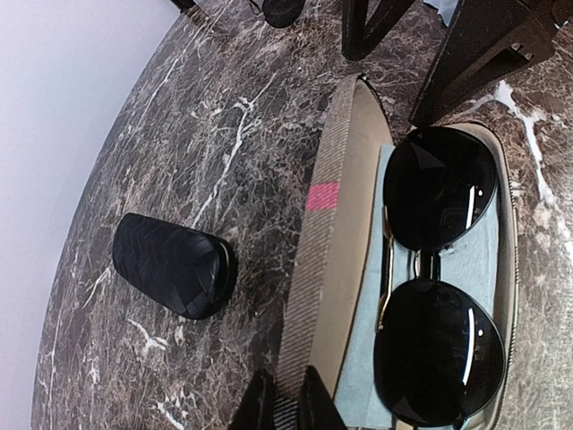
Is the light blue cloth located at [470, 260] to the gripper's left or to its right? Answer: right
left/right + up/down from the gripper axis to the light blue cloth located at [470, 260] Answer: right 8.0 centimetres, then up 2.3 centimetres
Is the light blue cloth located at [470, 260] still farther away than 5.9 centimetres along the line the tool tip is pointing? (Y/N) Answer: N
